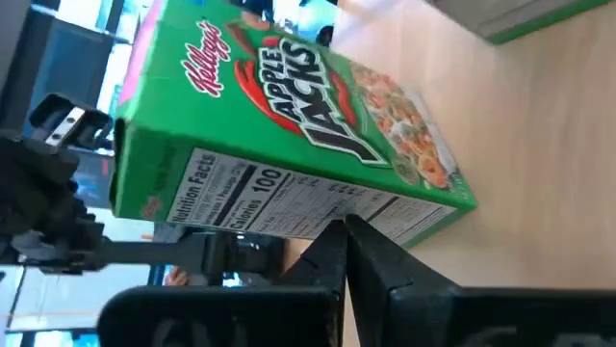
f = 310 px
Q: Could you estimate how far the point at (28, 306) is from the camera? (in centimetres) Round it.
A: The point at (28, 306) sits about 236 cm away.
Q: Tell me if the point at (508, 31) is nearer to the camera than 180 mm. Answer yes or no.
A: Yes.
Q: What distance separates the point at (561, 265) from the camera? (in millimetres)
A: Estimated at 95 mm.
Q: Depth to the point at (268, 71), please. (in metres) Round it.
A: Approximately 0.11 m.
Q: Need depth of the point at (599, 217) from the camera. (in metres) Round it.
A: It's about 0.09 m away.
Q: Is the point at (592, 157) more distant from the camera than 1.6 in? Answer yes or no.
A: Yes.
